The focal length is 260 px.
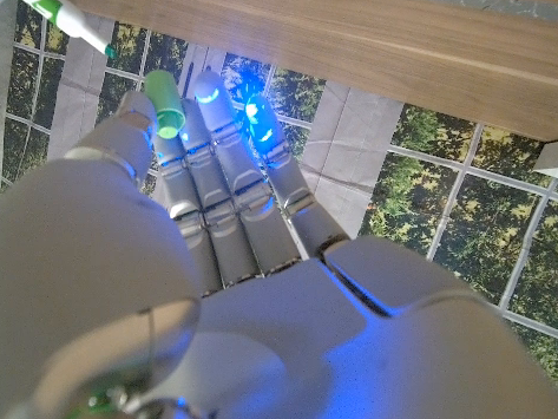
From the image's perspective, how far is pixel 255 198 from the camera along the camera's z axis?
0.118 m

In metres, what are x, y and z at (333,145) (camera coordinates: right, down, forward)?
(0.103, -0.116, 0.553)

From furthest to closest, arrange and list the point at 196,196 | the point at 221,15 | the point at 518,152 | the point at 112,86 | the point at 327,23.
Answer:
the point at 112,86 → the point at 518,152 → the point at 221,15 → the point at 327,23 → the point at 196,196

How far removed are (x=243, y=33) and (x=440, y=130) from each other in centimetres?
38.7

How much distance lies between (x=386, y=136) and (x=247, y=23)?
0.313m

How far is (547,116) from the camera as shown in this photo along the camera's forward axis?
0.432 m

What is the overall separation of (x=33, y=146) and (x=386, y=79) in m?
0.943

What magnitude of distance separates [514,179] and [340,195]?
0.274 metres

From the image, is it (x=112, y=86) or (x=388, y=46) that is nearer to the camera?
(x=388, y=46)

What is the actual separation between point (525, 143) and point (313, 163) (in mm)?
338

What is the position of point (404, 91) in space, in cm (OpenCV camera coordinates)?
(20.5, -18.2, 49.1)

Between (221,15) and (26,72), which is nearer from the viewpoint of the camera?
(221,15)

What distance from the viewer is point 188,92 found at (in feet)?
1.962

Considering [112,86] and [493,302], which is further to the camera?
[112,86]

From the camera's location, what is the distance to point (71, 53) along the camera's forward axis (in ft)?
2.153

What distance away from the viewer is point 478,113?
488mm

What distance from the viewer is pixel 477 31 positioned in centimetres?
31.3

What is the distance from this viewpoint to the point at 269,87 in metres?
0.571

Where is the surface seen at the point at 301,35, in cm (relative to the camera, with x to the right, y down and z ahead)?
(3.1, -24.5, 42.3)

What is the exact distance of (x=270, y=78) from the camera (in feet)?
1.868

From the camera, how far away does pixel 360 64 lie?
450 mm

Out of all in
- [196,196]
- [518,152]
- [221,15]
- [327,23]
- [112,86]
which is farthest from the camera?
[112,86]

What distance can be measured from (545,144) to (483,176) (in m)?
0.091
